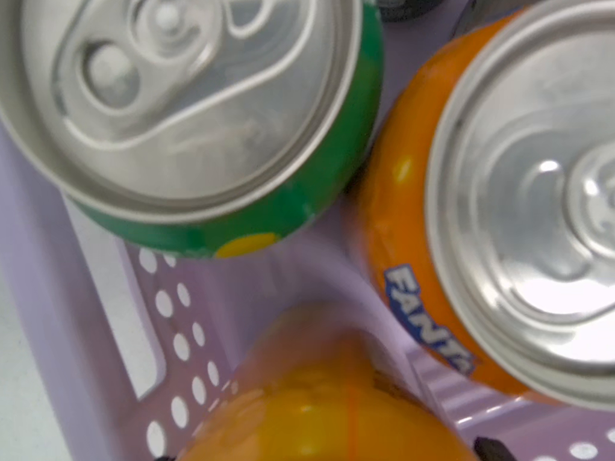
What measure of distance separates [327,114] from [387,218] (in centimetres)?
2.0

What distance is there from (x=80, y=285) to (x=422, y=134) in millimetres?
82

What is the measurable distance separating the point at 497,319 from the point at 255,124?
4.2 cm

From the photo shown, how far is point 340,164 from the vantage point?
66 mm

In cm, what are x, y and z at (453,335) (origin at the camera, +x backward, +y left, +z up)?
(-6.2, -2.2, -1.5)

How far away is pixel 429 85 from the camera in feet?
0.215

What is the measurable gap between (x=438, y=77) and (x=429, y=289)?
0.031 metres

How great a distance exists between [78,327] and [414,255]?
76mm

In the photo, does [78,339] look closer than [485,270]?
No

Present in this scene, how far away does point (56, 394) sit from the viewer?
89 millimetres

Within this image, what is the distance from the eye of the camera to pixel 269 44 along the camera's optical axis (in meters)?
0.057

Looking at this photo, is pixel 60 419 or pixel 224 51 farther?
pixel 60 419

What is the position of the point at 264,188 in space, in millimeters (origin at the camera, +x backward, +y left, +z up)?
(-58, 6, 6)

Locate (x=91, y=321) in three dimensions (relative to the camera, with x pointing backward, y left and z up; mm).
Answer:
(-95, 51, -20)

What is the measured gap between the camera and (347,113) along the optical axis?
0.061 metres

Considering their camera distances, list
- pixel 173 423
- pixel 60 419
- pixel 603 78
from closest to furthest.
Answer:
pixel 603 78
pixel 60 419
pixel 173 423

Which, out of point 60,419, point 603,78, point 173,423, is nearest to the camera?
point 603,78

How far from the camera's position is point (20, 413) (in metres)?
0.173

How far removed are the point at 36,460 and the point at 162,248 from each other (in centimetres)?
17.0

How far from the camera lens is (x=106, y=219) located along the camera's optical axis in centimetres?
6.1

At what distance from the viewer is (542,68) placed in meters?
0.054

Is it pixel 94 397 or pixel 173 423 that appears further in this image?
pixel 173 423

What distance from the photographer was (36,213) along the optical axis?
9.0cm
